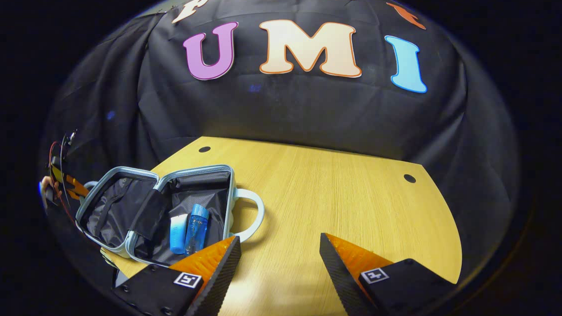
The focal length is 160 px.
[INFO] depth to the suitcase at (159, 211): 11.4 inches
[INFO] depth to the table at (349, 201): 16.0 inches
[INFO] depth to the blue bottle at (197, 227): 11.6 inches
